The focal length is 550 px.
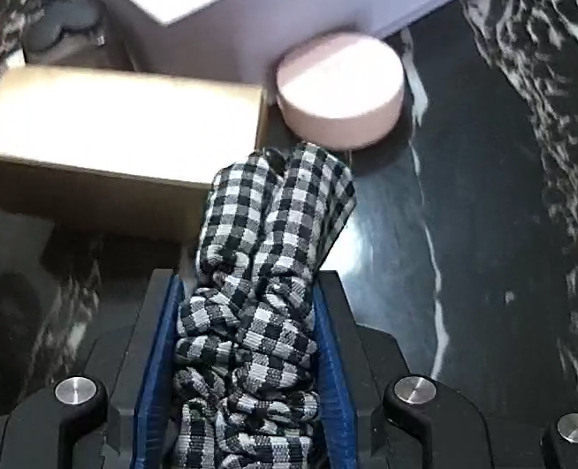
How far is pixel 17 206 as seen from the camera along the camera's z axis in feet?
0.59

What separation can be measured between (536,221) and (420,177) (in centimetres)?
4.6

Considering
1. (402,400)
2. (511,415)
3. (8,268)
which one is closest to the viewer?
(402,400)

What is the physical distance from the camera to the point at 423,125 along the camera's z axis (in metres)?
0.21

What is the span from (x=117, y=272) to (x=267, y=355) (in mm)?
105

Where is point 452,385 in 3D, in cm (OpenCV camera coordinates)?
(4.9, 4.6, 15.5)

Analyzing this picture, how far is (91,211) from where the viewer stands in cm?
18.0

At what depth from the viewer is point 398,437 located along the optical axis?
0.263ft

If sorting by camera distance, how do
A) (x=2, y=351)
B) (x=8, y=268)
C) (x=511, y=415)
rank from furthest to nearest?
(x=8, y=268) → (x=2, y=351) → (x=511, y=415)

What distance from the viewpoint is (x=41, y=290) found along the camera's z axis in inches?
7.40

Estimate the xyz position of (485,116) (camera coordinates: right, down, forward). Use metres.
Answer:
(0.082, -0.046, 0.210)

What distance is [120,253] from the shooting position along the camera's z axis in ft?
0.64

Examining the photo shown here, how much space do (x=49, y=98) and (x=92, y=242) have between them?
0.189 feet

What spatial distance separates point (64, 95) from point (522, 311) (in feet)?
0.55

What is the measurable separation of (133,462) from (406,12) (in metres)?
0.23

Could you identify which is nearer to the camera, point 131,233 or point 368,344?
point 368,344

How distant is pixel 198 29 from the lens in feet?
0.60

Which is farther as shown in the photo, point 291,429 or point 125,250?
point 125,250

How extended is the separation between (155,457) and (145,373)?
15mm

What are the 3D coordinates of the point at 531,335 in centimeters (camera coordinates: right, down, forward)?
(7.6, 3.4, 15.9)

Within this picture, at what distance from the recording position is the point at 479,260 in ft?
0.58

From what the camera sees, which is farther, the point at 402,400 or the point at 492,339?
the point at 492,339

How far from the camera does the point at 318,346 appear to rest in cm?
10.6
